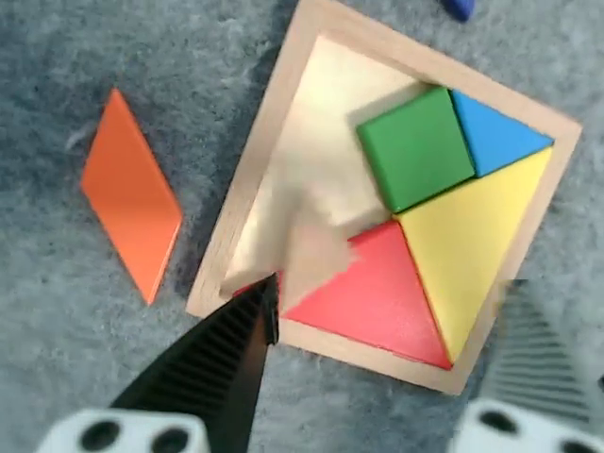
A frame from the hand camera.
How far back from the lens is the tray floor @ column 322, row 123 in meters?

0.162 m

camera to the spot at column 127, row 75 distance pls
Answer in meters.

0.153 m

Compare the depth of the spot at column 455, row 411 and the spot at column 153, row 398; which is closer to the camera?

The spot at column 153, row 398

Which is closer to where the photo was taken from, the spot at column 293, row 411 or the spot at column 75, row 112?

The spot at column 75, row 112

